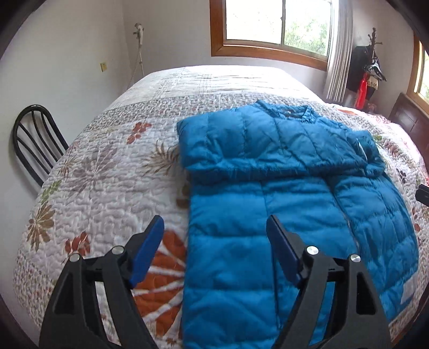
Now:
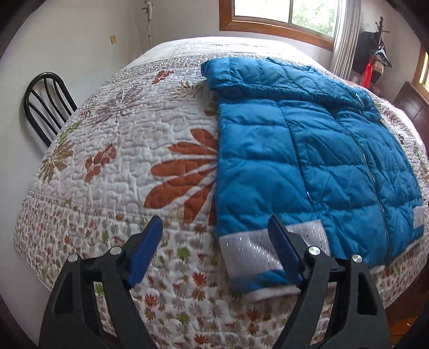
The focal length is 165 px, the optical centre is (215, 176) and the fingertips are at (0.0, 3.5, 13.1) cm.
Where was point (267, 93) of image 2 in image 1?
[252, 174]
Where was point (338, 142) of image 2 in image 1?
[329, 248]
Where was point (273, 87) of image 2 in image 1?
[259, 162]
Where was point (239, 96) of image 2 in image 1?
[216, 181]
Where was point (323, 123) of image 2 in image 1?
[316, 217]
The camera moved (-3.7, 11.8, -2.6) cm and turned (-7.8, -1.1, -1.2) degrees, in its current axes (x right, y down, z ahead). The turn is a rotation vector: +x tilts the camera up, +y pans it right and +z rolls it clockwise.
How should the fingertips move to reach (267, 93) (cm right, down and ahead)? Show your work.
Same point in image 1: (252, 174)
Lens distortion: too large to triangulate
Estimated depth ~ 26.3 cm
Right of the camera ~ 9.6 cm
Down from the camera ~ -15.2 cm
Offset = (right, down, depth) - fingertips = (9.6, -15.2, 26.3) - (0.0, 3.5, 13.1) = (9.6, -18.7, 13.2) cm
Between the fingers? no
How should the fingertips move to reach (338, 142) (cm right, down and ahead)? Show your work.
Same point in image 1: (329, 248)
Lens distortion: too large to triangulate
Estimated depth ~ 18.7 cm
Right of the camera ~ 17.9 cm
Down from the camera ~ -4.9 cm
Offset = (right, down, depth) - fingertips = (17.9, -4.9, 18.7) - (0.0, 3.5, 13.1) = (17.9, -8.4, 5.6) cm
Between the fingers? no
